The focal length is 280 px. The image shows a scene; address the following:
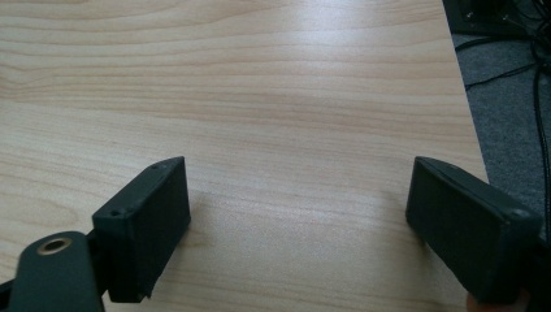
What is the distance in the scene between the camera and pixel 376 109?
125 mm

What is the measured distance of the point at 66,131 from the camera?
0.120 metres

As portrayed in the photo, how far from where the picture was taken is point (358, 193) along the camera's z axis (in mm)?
106

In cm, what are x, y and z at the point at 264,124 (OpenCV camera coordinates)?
(-0.5, -1.4, 12.1)

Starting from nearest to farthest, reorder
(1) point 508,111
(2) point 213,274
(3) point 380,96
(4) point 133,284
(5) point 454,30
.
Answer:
(4) point 133,284 → (2) point 213,274 → (3) point 380,96 → (1) point 508,111 → (5) point 454,30

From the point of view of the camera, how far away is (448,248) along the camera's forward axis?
71 mm

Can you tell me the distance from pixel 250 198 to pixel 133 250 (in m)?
0.050

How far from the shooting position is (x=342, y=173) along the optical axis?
11.0 centimetres

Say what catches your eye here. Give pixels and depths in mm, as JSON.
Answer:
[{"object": "bare table", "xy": [260, 98], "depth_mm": 128}]

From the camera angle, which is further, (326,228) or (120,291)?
(326,228)

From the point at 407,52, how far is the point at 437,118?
4.1 centimetres

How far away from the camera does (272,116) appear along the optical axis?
0.404 ft

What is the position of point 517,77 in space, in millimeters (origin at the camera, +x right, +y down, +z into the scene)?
(942, -304, 1088)

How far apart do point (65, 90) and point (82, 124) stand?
0.024 m

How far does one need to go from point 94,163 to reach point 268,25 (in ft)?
0.356

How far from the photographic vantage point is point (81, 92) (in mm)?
130

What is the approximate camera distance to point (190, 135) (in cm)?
11.9

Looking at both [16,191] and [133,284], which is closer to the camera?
[133,284]
